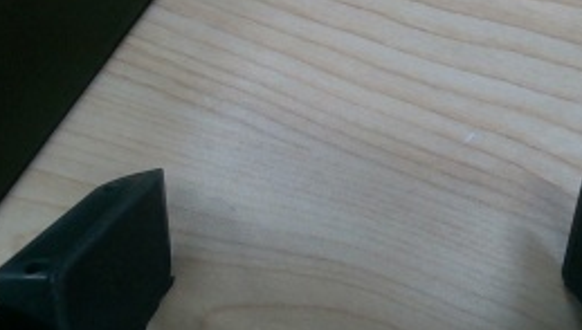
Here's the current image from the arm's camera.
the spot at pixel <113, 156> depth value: 116 millimetres
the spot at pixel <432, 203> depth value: 106 millimetres
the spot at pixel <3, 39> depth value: 98 millimetres
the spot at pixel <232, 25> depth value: 134 millimetres
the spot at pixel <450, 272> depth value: 98 millimetres
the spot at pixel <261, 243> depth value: 104 millimetres
